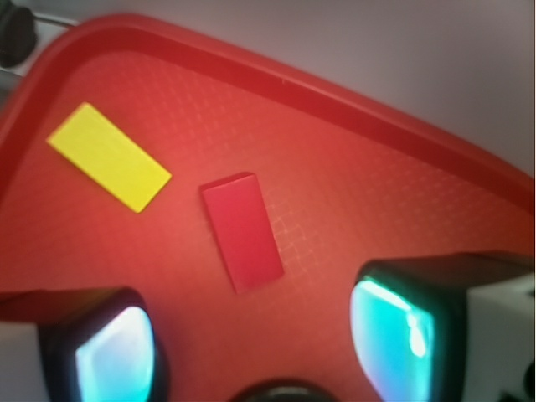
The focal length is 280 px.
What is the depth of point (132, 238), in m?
0.151
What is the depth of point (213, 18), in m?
0.155
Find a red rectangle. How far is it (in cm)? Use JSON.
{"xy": [241, 231], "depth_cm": 14.3}
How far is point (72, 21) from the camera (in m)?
0.170
